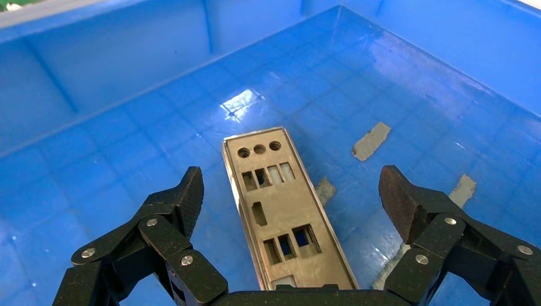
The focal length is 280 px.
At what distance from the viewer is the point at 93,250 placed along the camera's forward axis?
0.302ft

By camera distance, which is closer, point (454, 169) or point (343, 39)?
point (454, 169)

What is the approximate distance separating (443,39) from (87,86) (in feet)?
1.03

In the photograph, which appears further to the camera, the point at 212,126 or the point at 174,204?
the point at 212,126

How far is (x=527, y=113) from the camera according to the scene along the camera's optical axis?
0.24m

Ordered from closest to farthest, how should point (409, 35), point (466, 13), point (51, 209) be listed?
point (51, 209), point (466, 13), point (409, 35)

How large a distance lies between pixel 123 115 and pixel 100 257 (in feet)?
0.52

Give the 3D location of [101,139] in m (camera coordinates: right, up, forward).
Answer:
(-0.126, 0.013, 0.204)

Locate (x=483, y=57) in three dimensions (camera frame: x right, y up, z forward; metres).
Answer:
(0.192, 0.090, 0.249)

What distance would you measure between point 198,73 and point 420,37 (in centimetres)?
22.5

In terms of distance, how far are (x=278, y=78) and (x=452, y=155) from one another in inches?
6.09

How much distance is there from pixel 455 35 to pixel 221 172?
0.818ft

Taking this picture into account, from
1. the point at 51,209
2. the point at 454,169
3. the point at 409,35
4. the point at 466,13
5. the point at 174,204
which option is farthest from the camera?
the point at 409,35

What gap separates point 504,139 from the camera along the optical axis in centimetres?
22.5

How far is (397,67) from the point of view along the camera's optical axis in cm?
26.8

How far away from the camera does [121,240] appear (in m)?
0.10

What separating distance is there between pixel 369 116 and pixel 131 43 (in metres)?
0.19

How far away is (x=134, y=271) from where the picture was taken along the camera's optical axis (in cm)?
10.0

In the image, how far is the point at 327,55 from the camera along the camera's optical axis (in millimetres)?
274

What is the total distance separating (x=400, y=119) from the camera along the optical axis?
23.0 cm

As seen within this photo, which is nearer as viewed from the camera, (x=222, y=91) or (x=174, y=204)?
(x=174, y=204)

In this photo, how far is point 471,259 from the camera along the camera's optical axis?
0.318ft

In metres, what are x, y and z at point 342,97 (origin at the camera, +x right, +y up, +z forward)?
(0.062, 0.052, 0.242)
